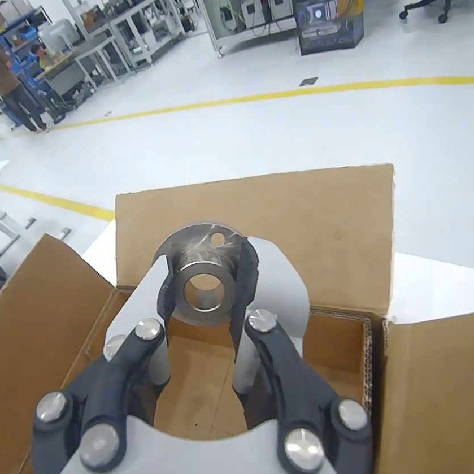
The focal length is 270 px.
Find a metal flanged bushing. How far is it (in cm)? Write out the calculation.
Position in the image: (204, 252)
Opposite edges: (188, 323), (201, 223)
Span in the image = sqrt((201 - 188)^2 + (323 - 223)^2) = 101 px
Physical span: about 5.0 cm
Depth = focal length * physical span / span in the image = 270 * 5.0 / 101 = 13.4 cm
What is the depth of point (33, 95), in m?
4.17
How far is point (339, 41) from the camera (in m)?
2.16
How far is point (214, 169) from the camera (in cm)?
185.7
